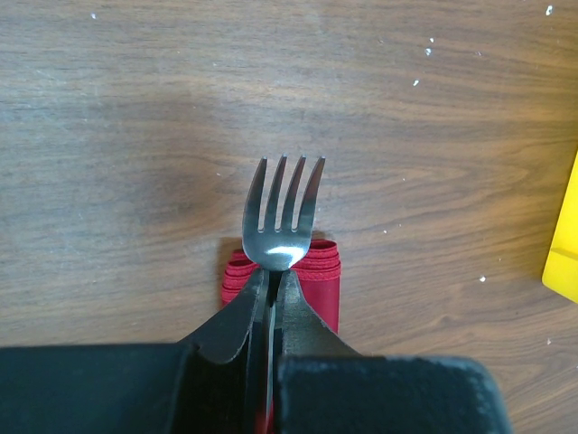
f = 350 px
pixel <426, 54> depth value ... 217 millimetres
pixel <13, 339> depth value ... 194 millimetres
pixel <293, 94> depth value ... 201 millimetres
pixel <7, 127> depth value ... 167 millimetres
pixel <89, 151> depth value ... 179 millimetres
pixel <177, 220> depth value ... 202 millimetres
